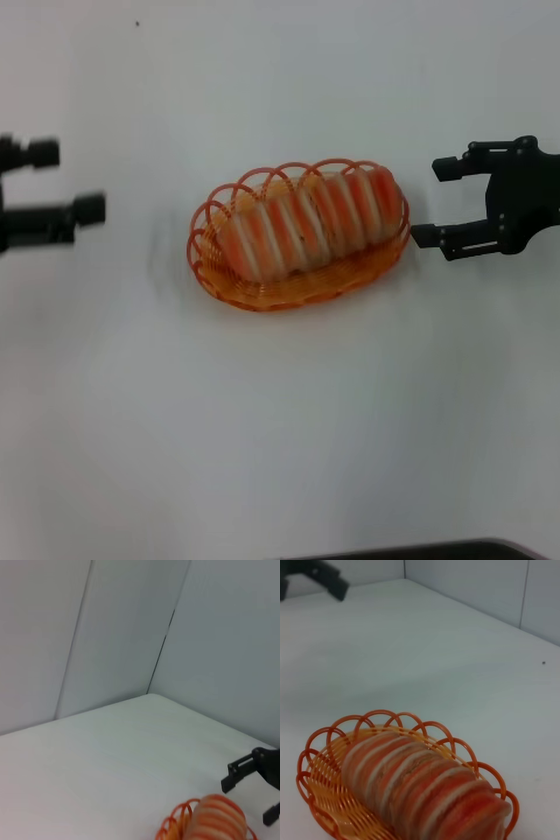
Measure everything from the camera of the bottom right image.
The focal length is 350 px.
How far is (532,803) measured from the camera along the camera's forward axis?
0.29m

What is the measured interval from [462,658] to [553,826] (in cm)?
29.4

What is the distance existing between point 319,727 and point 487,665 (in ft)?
0.81

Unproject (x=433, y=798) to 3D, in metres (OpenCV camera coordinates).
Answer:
(0.008, 0.061, 0.220)

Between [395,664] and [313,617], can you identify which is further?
[313,617]

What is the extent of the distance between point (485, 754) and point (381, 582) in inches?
26.50

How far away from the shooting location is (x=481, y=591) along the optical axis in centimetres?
66.8

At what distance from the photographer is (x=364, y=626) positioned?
2.111 ft

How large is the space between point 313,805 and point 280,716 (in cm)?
19.9

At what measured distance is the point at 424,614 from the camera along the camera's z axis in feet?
2.26

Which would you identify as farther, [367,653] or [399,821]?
[367,653]

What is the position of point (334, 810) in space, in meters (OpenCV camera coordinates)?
(-0.064, 0.083, 0.265)

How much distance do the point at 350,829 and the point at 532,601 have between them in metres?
0.46

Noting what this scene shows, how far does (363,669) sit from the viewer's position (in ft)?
1.65

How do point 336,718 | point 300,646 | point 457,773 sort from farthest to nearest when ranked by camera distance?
point 300,646 → point 336,718 → point 457,773

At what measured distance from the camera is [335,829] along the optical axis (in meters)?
0.23

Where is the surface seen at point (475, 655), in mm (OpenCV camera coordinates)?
(82, -65, 526)

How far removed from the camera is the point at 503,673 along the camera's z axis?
0.48 m

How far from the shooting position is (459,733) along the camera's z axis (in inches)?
14.69

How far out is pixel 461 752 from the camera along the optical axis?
0.34 m

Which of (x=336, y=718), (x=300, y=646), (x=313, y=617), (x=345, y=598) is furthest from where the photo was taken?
(x=345, y=598)

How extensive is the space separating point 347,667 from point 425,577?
414mm

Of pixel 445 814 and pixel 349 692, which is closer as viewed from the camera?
pixel 445 814
